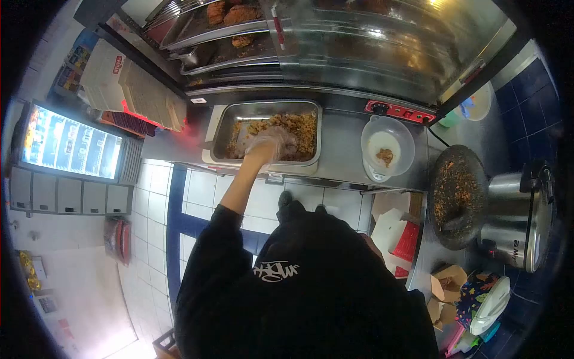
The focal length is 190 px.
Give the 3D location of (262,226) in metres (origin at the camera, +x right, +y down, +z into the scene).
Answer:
(-0.219, 0.412, 1.526)

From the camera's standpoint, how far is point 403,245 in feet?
2.32

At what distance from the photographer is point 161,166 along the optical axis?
1536 mm

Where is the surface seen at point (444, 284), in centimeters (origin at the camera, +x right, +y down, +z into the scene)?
(53.9, 36.5, 37.3)

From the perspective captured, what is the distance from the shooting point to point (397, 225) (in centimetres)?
85.3

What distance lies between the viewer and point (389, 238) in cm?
84.3

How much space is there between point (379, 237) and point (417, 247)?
1.281 ft

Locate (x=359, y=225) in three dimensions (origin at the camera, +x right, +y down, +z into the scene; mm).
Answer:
(539, 349, 1280)

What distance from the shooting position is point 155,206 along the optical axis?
156.1 centimetres

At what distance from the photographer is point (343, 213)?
1.31 m

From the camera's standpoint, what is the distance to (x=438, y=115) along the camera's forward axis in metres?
0.39

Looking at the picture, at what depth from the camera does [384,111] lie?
45.9 cm

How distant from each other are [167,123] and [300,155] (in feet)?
1.43

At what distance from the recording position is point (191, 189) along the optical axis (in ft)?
4.97

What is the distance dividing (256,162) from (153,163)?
1716mm

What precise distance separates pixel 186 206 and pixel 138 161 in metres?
0.86

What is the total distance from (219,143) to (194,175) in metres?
1.19

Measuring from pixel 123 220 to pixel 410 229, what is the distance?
108.35 inches
